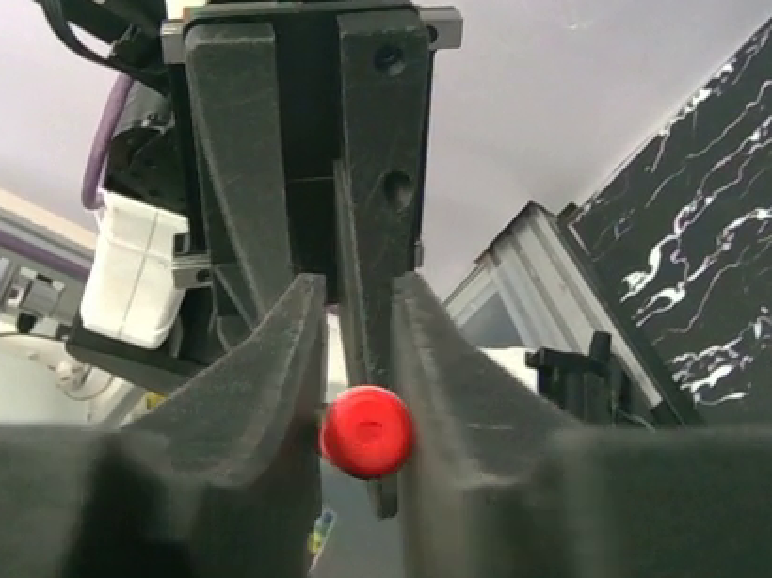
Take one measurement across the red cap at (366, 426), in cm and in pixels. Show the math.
Real size: about 1.1 cm
Edge pixels: (366, 386), (366, 479)
Apparent size = 479 - 386 = 93 px
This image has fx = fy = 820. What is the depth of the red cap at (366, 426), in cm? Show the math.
Distance = focal length * real size / apparent size = 820 * 1.1 / 93 = 9.7 cm
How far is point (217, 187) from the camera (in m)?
0.203
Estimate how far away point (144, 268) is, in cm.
42.6
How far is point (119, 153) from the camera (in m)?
0.336
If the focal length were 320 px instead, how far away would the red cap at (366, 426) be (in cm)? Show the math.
Distance = focal length * real size / apparent size = 320 * 1.1 / 93 = 3.8 cm
